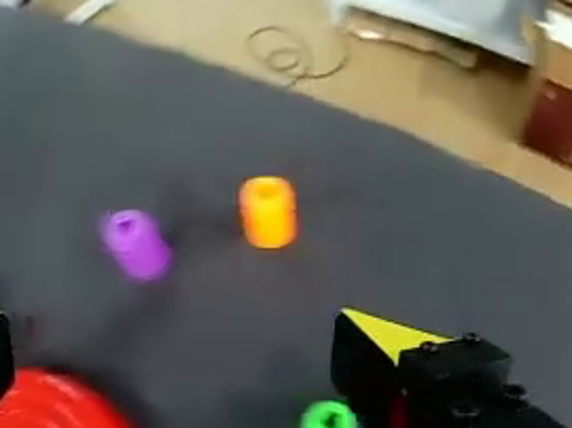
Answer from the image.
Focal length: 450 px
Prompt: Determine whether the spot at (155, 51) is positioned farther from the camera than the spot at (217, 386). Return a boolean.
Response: True

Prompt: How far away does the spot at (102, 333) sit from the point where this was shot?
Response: Approximately 30.7 centimetres.

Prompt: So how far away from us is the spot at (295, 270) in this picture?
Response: Looks like 33.3 centimetres.

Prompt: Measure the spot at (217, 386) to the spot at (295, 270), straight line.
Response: About 10.2 centimetres, straight-line.

